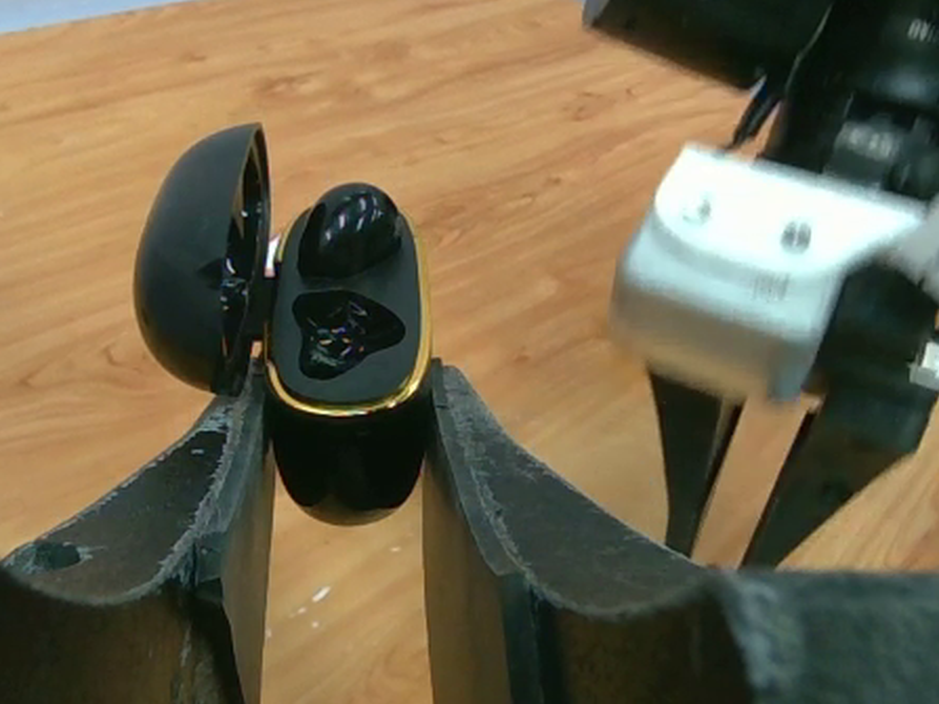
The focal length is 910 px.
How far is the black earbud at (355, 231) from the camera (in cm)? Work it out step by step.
Actual size ≈ 1.4 cm
Edges: (305, 231), (400, 231)
Size in the image = 400 − 305 = 95 px
Distance = focal length × actual size / size in the image = 910 × 1.4 / 95 = 13.4 cm
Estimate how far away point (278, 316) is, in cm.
12.6
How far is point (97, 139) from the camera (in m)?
0.576
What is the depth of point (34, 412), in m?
0.408
